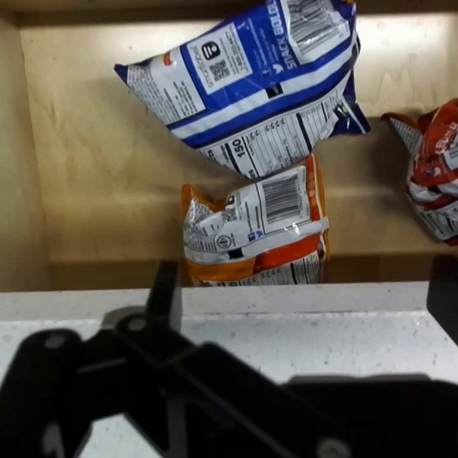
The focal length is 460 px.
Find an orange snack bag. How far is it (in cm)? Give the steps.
Position in the image: (254, 236)
Edges: (184, 241), (326, 216)
Size in pixels = sqrt((326 - 184)**2 + (241 - 216)**2) = 144 px
Real size ~ 10.0 cm
Distance = focal length * real size / size in pixels = 460 * 10.0 / 144 = 31.9 cm
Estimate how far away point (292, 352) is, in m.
0.22
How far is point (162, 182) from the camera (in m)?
0.36
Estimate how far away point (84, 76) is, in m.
0.34
